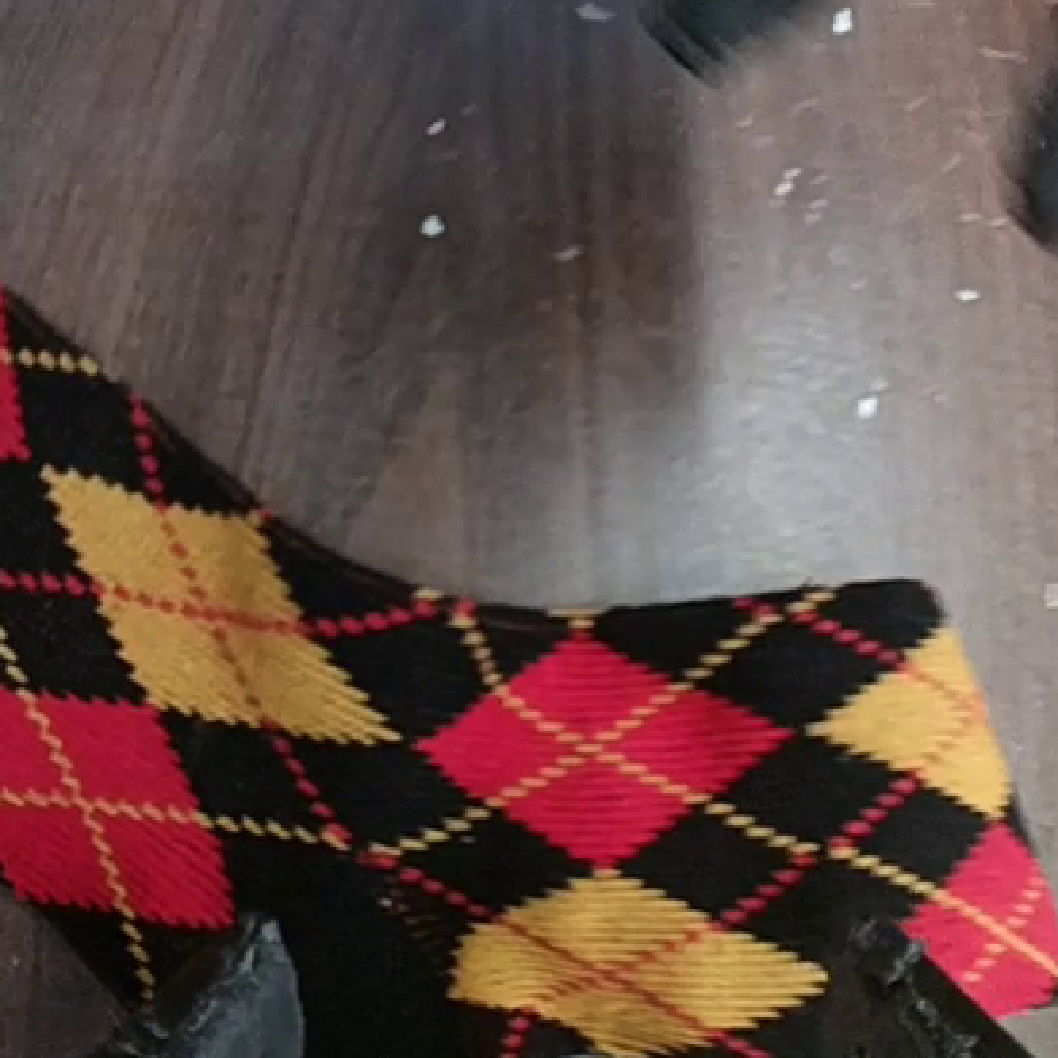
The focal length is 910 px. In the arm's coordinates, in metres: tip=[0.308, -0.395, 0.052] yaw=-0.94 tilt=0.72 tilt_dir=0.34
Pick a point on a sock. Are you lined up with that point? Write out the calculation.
Sock: at (534, 840)
Where the gripper would land, going straight down: (506, 911)
Gap right in the picture ≈ 0.003 m
Gap up in the picture ≈ 0.011 m
Picture right, in the arm's axes = (cos(yaw), sin(yaw)) = (cos(-0.94), sin(-0.94)) = (0.590, -0.808)
Picture up, in the arm's axes = (-sin(yaw), cos(yaw)) = (0.808, 0.590)
Move = gap right × picture right + gap up × picture up = 0.003 × (0.590, -0.808) + 0.011 × (0.808, 0.590) = (0.011, 0.004) m
New position = tip + move = (0.308, -0.395) + (0.011, 0.004) = (0.319, -0.391) m
Length of the move = √(0.011² + 0.004²) = 0.012 m
Lined up (within 0.02 m)? 0.012 < 0.02, so yes
